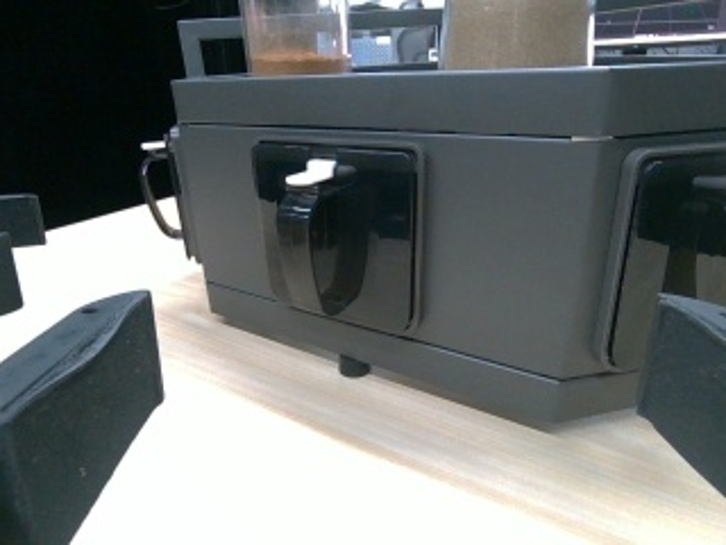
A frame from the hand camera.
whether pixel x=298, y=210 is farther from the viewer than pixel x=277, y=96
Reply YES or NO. NO
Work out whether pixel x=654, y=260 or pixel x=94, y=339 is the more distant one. pixel x=654, y=260
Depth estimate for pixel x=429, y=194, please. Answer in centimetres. 19.2
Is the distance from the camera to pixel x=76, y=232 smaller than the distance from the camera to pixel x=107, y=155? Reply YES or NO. YES
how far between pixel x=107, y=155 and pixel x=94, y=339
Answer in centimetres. 154.6
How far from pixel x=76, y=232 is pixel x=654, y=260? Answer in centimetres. 53.5
